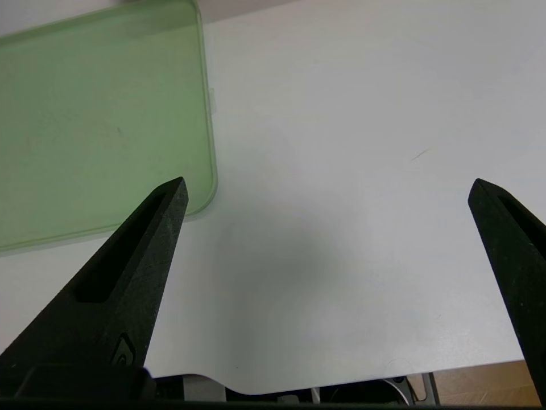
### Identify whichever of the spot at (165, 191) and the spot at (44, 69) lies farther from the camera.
spot at (44, 69)

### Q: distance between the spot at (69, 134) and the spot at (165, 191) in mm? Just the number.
372

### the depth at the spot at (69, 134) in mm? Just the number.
425

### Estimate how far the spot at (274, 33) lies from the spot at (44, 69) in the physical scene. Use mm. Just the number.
278

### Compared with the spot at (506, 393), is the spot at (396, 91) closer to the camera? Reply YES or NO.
YES

